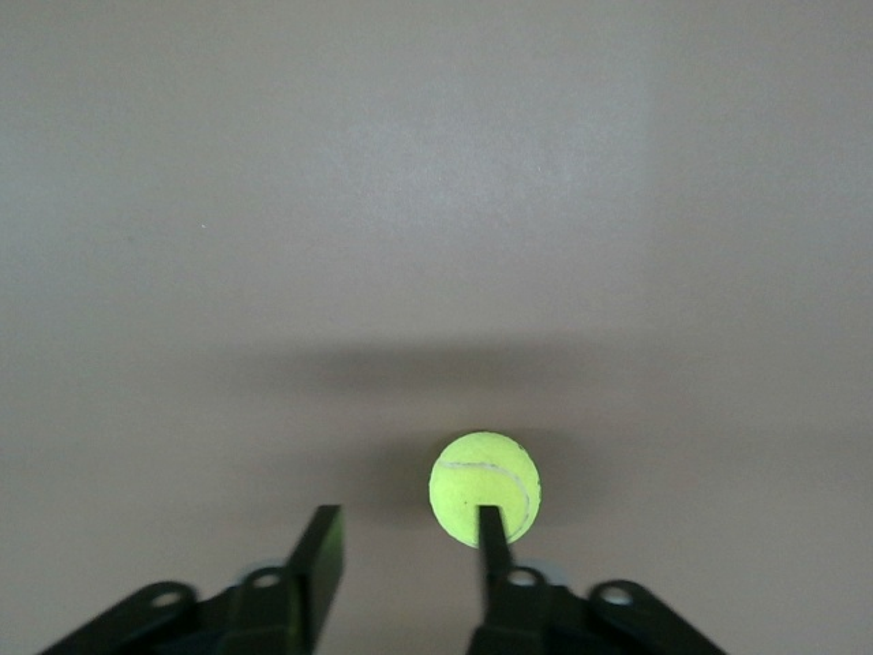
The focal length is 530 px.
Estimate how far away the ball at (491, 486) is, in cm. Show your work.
Physical span ≈ 6.1 cm
Endpoints: (430, 494), (539, 481)
Span in pixels = √((539 - 430)² + (494 - 481)²) = 110 px
Distance = focal length · physical span / span in pixels = 530 · 6.1 / 110 = 29.4 cm
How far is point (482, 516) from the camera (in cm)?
18.2
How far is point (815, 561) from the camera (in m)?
0.341
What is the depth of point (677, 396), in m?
0.328
